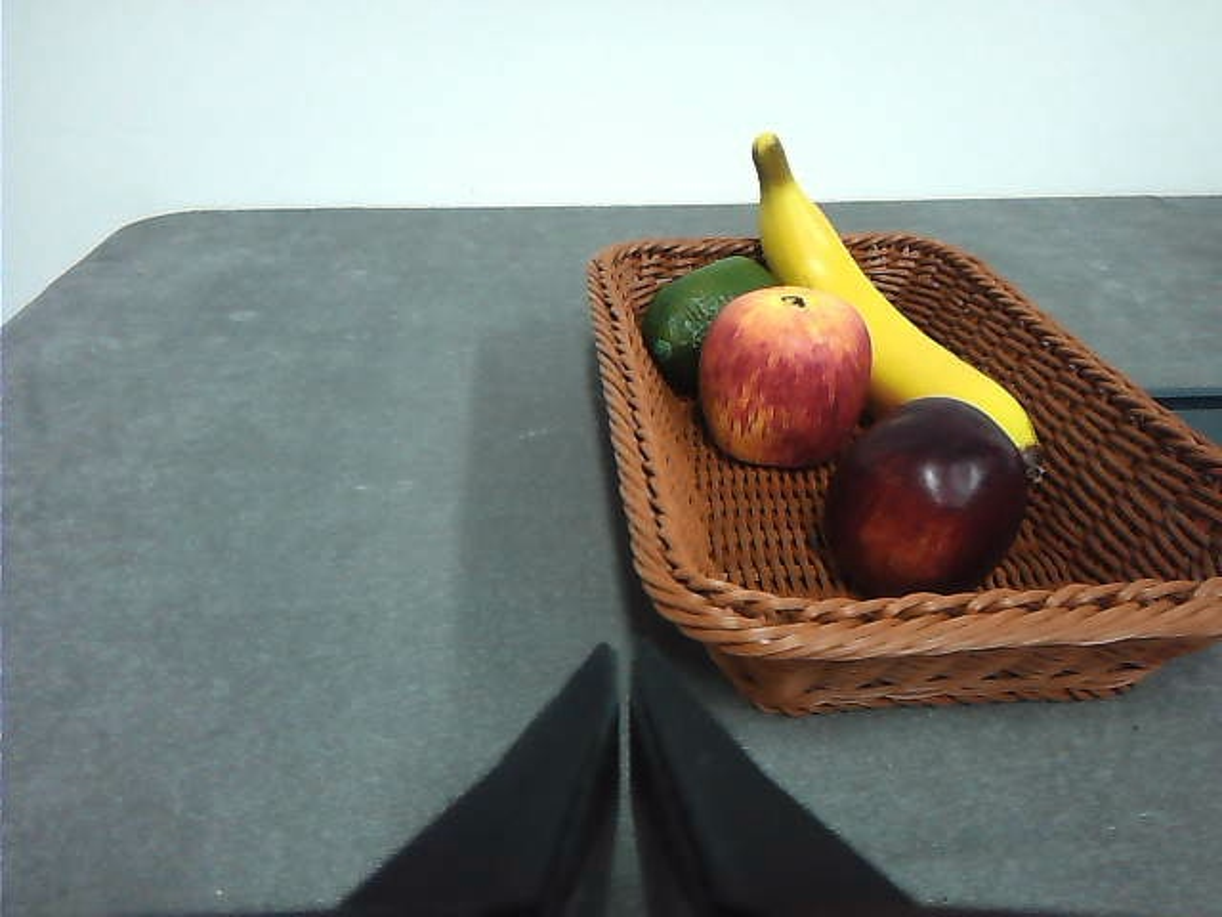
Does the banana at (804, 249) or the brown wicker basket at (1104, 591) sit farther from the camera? banana
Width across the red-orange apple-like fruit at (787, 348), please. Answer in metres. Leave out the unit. 0.067
